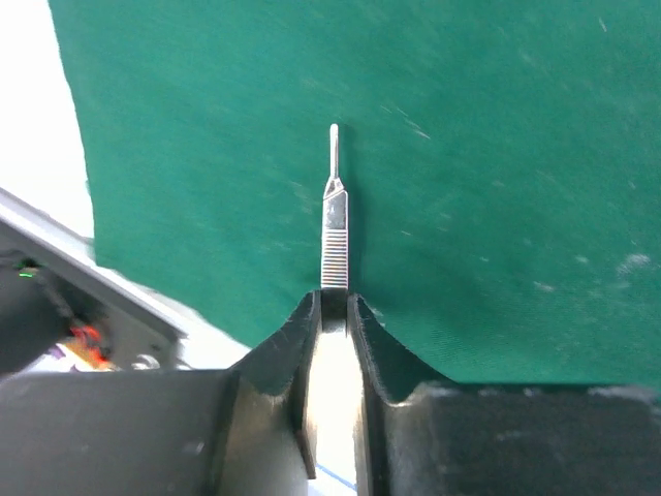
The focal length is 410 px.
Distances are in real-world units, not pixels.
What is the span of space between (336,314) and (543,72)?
0.312 ft

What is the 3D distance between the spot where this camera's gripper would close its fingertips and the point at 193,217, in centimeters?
7.8

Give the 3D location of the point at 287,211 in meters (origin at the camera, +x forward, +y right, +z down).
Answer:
(0.157, -0.020, -0.017)

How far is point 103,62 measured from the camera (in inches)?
6.16

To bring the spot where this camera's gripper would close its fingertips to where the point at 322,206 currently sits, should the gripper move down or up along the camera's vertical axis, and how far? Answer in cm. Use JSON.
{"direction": "up", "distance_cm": 3.6}

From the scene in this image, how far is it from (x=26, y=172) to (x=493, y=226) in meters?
0.247

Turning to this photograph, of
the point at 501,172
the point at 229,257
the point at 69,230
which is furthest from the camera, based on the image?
the point at 69,230

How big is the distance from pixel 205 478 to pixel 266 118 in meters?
0.126

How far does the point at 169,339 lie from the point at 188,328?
0.055 feet

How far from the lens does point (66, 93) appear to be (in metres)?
0.179

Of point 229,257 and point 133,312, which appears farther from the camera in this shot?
point 133,312

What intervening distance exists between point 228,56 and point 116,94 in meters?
0.060

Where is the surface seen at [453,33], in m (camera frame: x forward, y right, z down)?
(0.105, 0.030, -0.058)

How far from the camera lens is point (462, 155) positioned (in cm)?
12.0

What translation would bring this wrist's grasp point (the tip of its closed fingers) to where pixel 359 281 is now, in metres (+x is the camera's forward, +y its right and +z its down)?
(0.011, 0.010, -0.007)

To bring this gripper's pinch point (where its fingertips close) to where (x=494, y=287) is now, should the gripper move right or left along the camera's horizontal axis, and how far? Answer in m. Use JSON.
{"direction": "right", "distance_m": 0.054}

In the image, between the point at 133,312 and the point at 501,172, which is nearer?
the point at 501,172

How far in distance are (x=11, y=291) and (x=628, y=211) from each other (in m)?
0.296

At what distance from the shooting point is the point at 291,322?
4.39 inches

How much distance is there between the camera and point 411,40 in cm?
11.0

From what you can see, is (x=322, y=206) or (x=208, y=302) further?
(x=208, y=302)

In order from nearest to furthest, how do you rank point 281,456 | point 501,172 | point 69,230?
point 281,456
point 501,172
point 69,230

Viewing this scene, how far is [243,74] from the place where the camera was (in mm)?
135

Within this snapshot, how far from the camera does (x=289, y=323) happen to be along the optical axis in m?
0.111

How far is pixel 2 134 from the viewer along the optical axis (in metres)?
0.216

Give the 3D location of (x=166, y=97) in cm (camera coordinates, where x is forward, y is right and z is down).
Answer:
(15.2, -6.5, -5.9)

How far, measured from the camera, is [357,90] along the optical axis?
123mm
